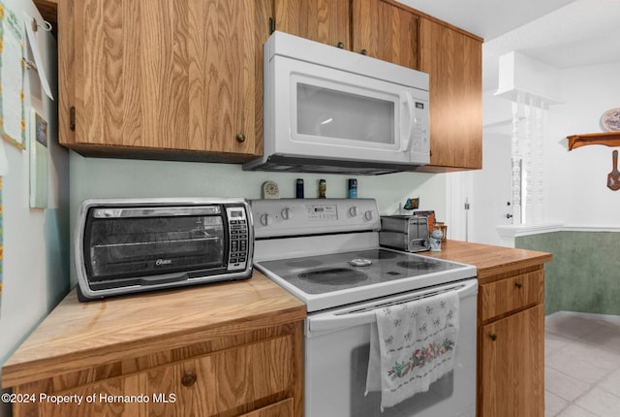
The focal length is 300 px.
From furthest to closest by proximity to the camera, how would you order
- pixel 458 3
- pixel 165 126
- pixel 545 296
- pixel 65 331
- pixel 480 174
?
pixel 480 174 → pixel 545 296 → pixel 458 3 → pixel 165 126 → pixel 65 331

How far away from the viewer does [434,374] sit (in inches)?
43.0

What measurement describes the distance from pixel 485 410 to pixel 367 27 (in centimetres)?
184

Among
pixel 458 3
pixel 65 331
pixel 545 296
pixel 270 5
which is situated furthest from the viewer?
pixel 545 296

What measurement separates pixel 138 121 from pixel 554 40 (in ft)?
10.5

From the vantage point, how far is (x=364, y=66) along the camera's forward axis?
132 cm

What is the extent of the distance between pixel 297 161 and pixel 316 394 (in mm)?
846

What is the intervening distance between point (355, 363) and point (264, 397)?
29cm

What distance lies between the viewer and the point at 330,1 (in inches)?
53.6

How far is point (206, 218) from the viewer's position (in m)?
1.09

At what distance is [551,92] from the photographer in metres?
3.04

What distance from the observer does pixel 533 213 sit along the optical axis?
3.09 meters

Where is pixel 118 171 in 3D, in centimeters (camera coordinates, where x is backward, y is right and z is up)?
(-125, -79, 15)

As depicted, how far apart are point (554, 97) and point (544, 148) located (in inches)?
20.2

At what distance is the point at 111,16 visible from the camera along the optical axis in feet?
3.12

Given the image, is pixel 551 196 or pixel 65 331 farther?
pixel 551 196

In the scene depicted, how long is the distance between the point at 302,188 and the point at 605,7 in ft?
7.97

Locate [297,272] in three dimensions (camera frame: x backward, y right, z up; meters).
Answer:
(-1.24, -0.05, -0.26)

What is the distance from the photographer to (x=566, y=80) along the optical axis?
3117 mm

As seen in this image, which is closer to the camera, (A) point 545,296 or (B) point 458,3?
(B) point 458,3

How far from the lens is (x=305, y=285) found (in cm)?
104

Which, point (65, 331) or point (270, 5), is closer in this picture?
point (65, 331)

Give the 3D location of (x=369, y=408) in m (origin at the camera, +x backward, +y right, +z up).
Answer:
(-0.98, 0.19, -0.65)
